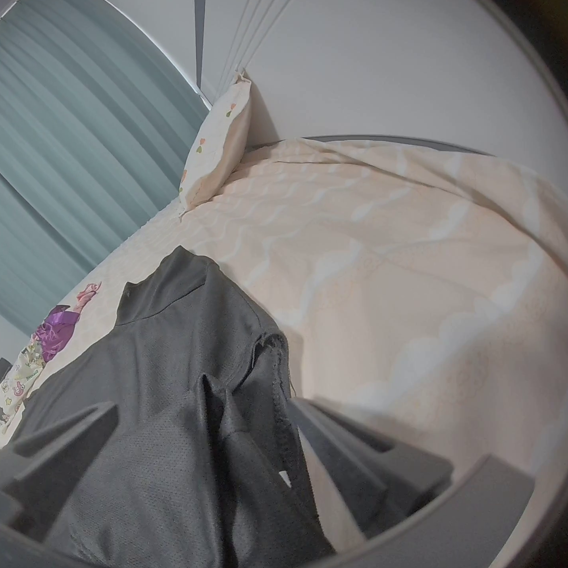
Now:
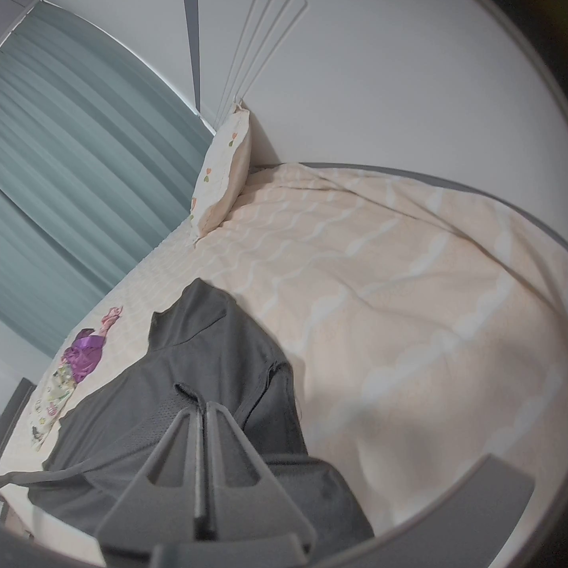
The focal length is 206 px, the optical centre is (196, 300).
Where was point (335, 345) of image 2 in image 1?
[349, 311]
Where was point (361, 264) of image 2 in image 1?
[371, 227]
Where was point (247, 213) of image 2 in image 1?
[239, 186]
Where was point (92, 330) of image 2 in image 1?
[67, 307]
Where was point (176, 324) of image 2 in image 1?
[150, 294]
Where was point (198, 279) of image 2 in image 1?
[179, 247]
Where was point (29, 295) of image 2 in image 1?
[11, 272]
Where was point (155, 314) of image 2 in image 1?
[129, 284]
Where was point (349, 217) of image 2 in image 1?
[354, 184]
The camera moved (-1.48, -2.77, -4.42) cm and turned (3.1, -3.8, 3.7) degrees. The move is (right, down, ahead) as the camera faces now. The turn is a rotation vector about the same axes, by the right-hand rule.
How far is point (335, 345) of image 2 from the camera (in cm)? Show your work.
Match in image 1: (349, 311)
Lens distortion: too large to triangulate
Estimated depth ≈ 13.3 cm
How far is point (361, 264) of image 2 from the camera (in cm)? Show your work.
Match in image 1: (371, 227)
Lens distortion: too large to triangulate
Estimated depth ≈ 17.1 cm
